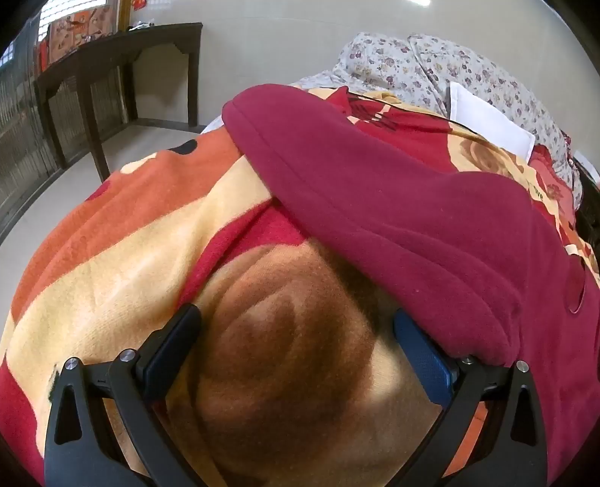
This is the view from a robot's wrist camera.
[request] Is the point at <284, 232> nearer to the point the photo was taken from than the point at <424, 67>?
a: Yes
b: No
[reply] a
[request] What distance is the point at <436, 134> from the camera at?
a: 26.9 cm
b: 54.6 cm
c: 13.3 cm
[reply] a
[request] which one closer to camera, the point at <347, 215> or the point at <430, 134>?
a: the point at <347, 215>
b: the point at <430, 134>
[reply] a
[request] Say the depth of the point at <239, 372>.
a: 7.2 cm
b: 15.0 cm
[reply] a
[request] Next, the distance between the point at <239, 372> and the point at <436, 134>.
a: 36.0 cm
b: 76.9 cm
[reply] a
